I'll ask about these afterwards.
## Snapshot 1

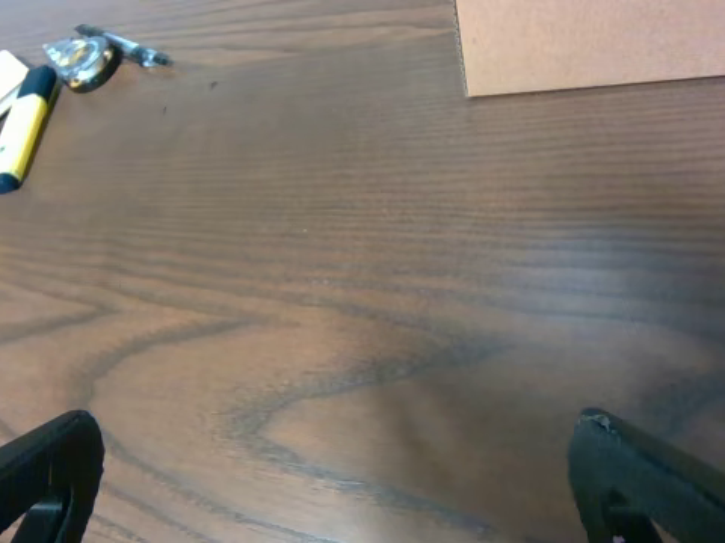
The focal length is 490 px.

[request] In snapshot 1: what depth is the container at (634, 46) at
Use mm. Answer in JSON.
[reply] {"result_mm": 202}
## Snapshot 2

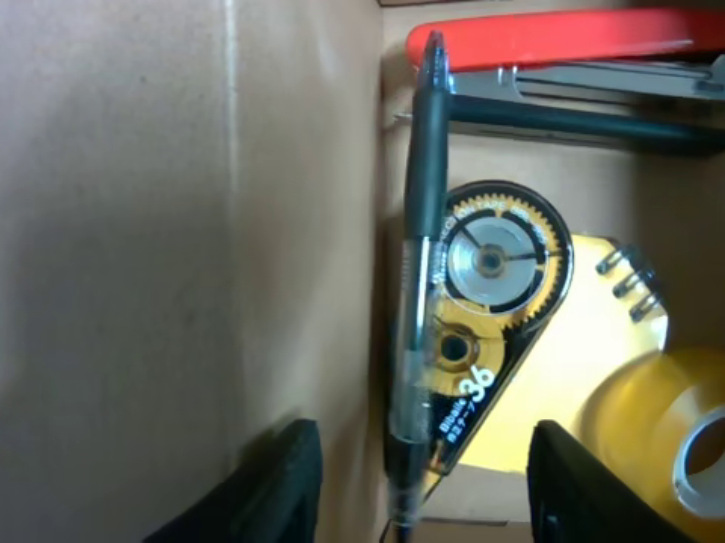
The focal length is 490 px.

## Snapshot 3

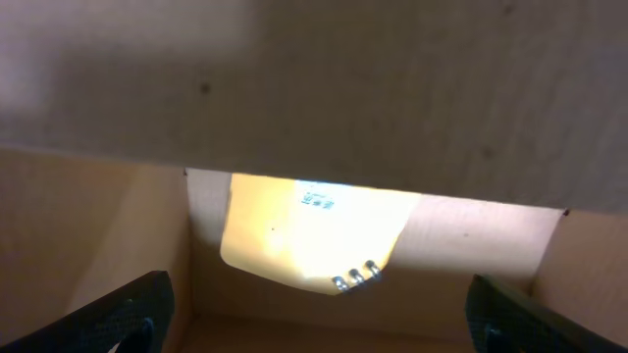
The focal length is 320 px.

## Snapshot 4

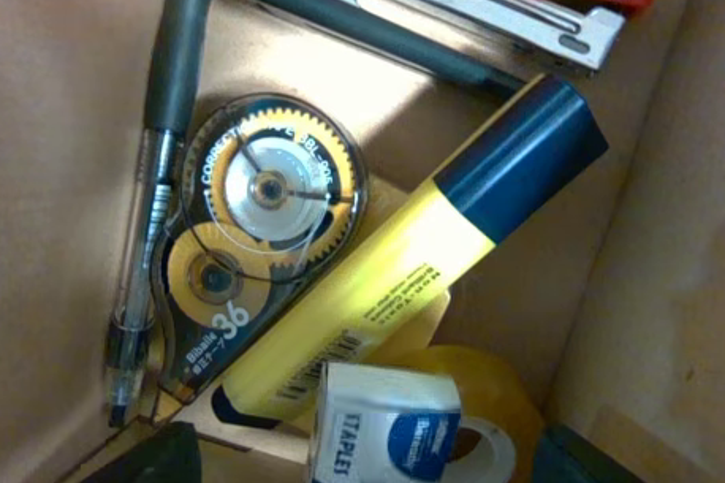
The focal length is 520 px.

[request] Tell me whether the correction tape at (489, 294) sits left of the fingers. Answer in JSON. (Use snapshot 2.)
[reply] {"result": false}
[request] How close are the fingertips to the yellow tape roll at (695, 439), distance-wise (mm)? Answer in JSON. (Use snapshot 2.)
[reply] {"result_mm": 91}
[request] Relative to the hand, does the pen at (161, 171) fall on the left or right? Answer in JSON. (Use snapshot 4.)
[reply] {"result": "left"}
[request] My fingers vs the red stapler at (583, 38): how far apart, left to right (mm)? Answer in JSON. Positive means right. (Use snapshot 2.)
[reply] {"right_mm": 45}
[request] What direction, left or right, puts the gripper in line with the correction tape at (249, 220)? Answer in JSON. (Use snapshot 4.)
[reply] {"result": "left"}
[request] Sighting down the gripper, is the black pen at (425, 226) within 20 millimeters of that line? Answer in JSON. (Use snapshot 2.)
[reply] {"result": false}
